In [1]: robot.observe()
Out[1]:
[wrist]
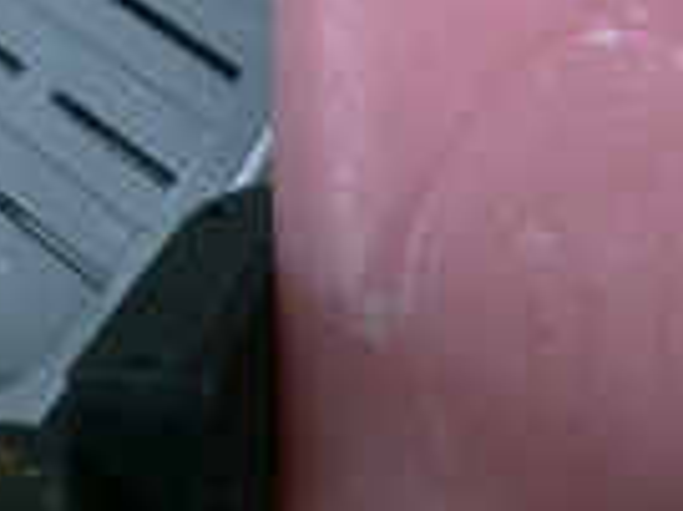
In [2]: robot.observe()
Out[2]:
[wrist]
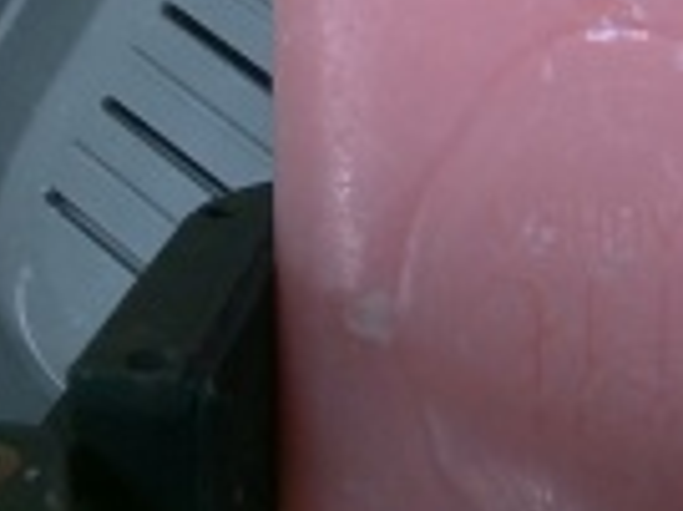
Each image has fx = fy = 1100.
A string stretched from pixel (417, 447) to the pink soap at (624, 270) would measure 0.02m.
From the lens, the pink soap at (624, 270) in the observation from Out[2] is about 0.08m away.
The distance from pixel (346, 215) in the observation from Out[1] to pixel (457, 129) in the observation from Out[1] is 0.01m.
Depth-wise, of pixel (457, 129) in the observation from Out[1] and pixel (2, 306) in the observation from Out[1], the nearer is pixel (457, 129) in the observation from Out[1].
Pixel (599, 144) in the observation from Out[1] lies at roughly 0.07m from the camera.
